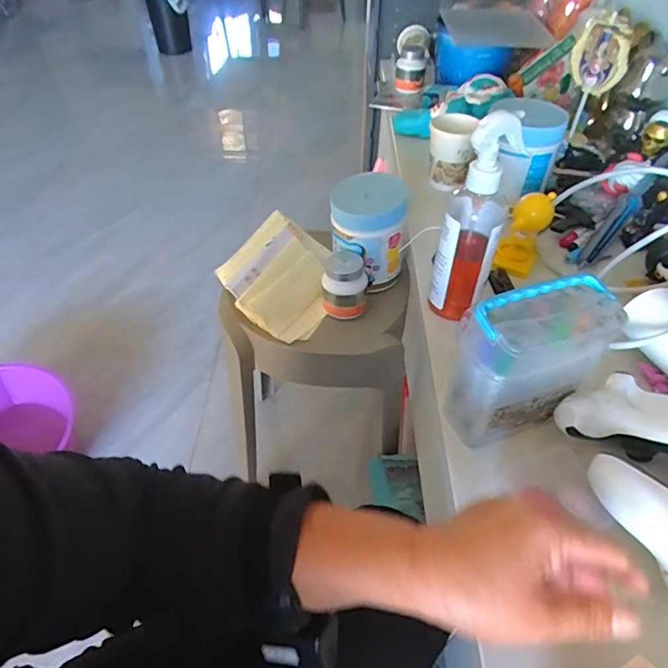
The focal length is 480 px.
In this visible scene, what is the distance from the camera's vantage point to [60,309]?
126.4cm

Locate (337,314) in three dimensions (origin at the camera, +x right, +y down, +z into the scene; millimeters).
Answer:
(5, -25, 622)

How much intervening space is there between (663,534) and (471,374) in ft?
0.527

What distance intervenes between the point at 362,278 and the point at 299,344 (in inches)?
4.44

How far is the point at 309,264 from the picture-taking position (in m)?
0.654

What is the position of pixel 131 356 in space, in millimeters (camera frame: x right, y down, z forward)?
(-491, 54, 1170)

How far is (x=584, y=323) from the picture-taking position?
14.04 inches

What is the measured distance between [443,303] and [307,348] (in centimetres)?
17.5

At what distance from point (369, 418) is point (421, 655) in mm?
727

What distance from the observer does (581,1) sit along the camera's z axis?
2.795ft

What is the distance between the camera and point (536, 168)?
0.607 metres

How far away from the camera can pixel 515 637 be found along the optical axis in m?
0.244

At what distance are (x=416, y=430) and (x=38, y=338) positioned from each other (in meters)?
1.035

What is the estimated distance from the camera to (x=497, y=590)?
0.246 metres

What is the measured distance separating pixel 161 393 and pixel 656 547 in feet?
3.209

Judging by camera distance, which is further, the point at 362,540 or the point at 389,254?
the point at 389,254

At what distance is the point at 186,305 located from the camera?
1.268 meters

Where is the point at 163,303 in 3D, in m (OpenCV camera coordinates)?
(-0.451, -0.081, 1.277)

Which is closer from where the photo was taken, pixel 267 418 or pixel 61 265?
pixel 267 418

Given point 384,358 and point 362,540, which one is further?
point 384,358

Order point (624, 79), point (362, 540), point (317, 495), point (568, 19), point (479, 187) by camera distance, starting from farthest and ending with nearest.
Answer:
point (568, 19), point (624, 79), point (479, 187), point (317, 495), point (362, 540)

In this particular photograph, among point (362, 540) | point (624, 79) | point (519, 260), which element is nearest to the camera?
point (362, 540)

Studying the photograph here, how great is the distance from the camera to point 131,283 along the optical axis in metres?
1.310
